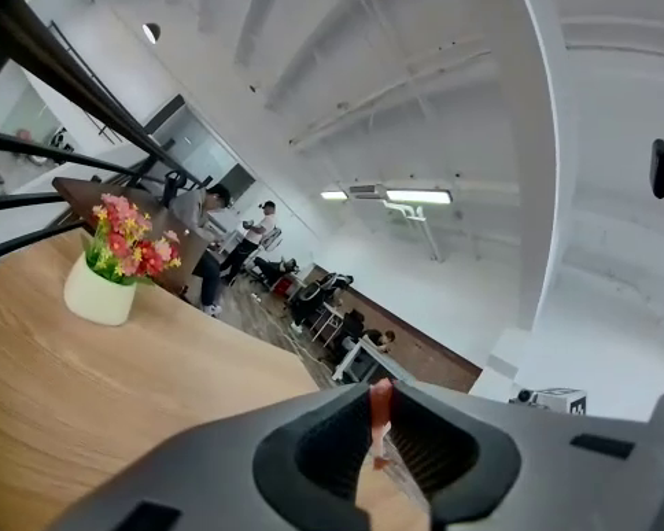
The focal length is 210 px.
The camera is separated from the point at column 439, row 236 by three hundred sixty-five centimetres.
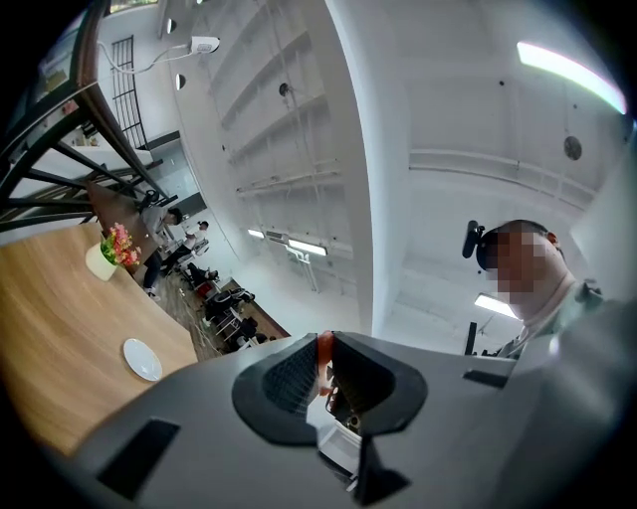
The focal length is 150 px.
The camera is separated from the point at column 253, row 213 by five hundred forty-three centimetres.
